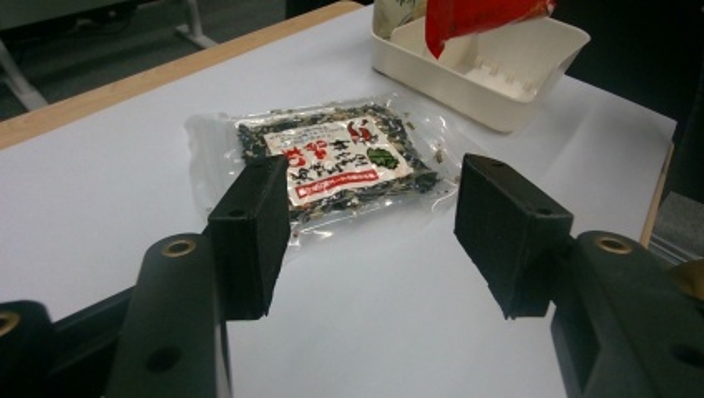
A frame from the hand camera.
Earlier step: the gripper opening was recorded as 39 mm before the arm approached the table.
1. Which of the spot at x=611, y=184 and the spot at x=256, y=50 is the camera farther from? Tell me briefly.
Farther: the spot at x=256, y=50
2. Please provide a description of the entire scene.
Two dark gripper fingers extend over a white tabletop with a wooden edge. A clear plastic package with dark, flaky contents and a printed label lies flat on the table, and behind it stands a cream-coloured plastic container with a red item at its top. The floor and some pale furniture legs are visible in the background.
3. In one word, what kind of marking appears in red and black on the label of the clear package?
Text
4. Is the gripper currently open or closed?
The gripper is open.
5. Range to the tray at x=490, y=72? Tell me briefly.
513 millimeters from the camera.
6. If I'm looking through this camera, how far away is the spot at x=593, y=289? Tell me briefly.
64 millimeters.
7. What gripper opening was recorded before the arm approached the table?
The recorded gripper opening was 39 mm.
